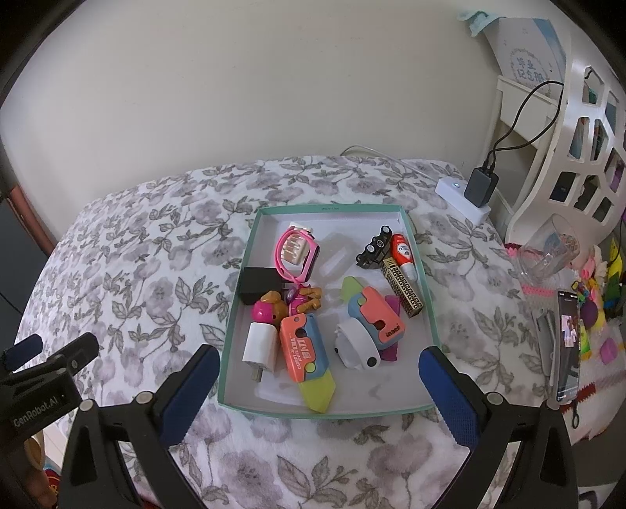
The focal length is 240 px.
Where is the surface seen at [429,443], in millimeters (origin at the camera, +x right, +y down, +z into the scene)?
(118, 175, 185)

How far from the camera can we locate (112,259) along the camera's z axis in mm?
376

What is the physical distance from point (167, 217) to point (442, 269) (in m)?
0.525

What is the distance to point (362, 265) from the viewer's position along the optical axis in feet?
1.026

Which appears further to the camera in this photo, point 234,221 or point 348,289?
point 234,221

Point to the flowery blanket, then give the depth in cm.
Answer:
(137, 274), 34.5 cm

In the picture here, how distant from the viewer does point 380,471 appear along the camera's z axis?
6.89 inches

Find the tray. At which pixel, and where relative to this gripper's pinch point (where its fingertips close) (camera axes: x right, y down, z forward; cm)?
(425, 290), offset (12.9, -1.8, 13.9)

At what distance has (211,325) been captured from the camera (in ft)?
0.935

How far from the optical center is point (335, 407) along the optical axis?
22.0 centimetres

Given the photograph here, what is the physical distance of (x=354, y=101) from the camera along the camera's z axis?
43.1 cm

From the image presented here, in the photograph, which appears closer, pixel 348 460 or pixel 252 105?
pixel 348 460

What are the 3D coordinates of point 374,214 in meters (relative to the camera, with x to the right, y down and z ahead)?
(0.091, -0.097, 0.366)

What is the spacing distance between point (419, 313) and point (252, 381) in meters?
0.211

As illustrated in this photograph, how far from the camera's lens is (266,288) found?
0.909ft

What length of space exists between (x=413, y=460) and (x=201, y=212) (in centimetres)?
51.2

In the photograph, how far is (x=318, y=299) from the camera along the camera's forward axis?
0.964 ft

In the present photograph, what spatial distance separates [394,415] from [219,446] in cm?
19.2

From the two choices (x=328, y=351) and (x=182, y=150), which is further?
(x=182, y=150)
